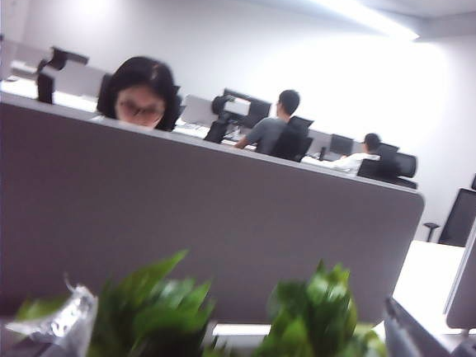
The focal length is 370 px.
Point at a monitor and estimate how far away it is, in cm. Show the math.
Position in the image: (341, 144)
Edge pixels: (330, 143), (352, 147)
Apparent size = sqrt((352 - 330)^2 + (147 - 143)^2) = 22 px
True size ≈ 26.5 cm
Depth = focal length * true size / apparent size = 370 * 26.5 / 22 = 445.7 cm
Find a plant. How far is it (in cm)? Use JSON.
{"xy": [314, 315], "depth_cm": 37.9}
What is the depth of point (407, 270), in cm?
137.0
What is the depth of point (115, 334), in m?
0.291
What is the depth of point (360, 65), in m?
5.075
